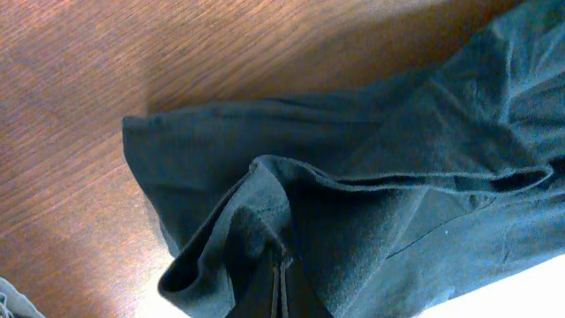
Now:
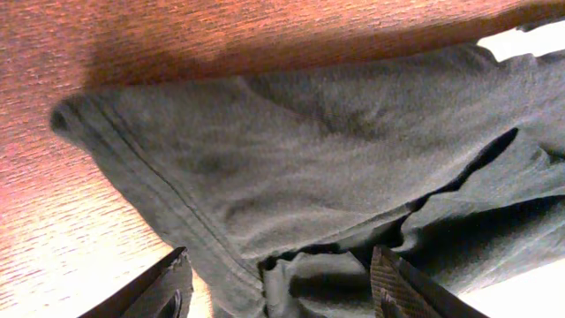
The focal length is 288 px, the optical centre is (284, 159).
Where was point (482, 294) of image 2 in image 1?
[444, 302]
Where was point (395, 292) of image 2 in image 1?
on the gripper
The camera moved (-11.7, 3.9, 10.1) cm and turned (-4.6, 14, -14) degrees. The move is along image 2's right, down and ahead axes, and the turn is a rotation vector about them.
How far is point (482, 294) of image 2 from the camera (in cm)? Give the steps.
Same point in image 1: (444, 302)
Lens distortion: small
With the camera's turn undone = (444, 302) rotated by (4.6, -14, 14) degrees = (327, 286)
Disparity in x = 327 - 482 = -155 px
Pixels from centre = 327 - 284 = 43 px
Depth = (focal length · move right - pixels from centre · move ahead) / disparity = (288 · (-11.7) - 43 · 10.1) / (-155) = (-3369.6 - 434.3) / (-155) = -3803.9 / (-155) = 24.5 cm
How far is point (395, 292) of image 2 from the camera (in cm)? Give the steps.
Same point in image 1: it moves with the camera, so can't triangulate
Depth by eye ≈ 7.6 cm
